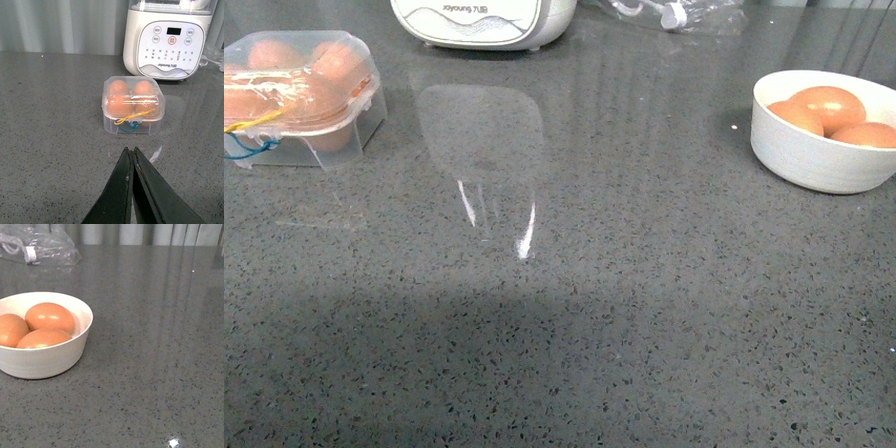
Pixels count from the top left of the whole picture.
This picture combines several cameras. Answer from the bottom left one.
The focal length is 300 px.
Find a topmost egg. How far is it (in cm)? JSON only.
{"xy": [49, 317], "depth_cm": 32.9}
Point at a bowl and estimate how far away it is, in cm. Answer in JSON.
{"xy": [32, 360], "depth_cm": 27.0}
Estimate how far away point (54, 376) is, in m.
0.298
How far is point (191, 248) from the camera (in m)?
0.690
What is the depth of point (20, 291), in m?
0.479
